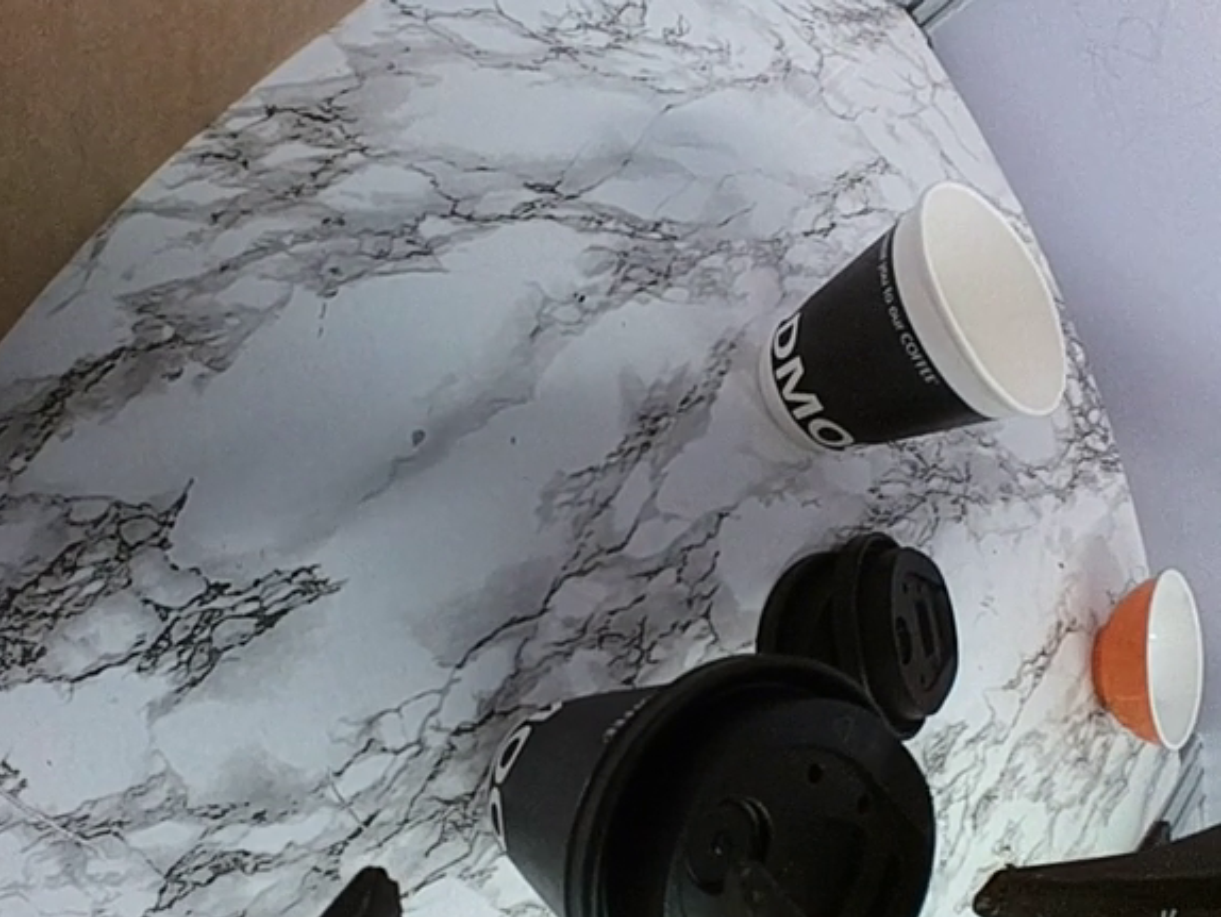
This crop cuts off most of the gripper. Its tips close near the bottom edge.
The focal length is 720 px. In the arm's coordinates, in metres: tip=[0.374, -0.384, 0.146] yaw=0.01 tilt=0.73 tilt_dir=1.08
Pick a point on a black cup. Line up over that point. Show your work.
Black cup: pixel (628, 796)
Going straight down, the gripper lands at: (394, 770)
Gap right in the picture ≈ 0.025 m
Gap up in the picture ≈ 0.009 m (as if seen from straight overhead; perspective puts the point's pixel below the landing spot)
Picture right, in the arm's axes = (cos(yaw), sin(yaw)) = (cos(0.01), sin(0.01)) = (1.000, 0.010)
Picture up, in the arm's axes = (-sin(yaw), cos(yaw)) = (-0.010, 1.000)
Move = gap right × picture right + gap up × picture up = 0.025 × (1.000, 0.010) + 0.009 × (-0.010, 1.000) = (0.025, 0.009) m
New position = tip + move = (0.374, -0.384) + (0.025, 0.009) = (0.399, -0.375) m
Length of the move = √(0.025² + 0.009²) = 0.027 m
Lined up before the move (within 0.02 m)? 0.027 ≥ 0.02, so no
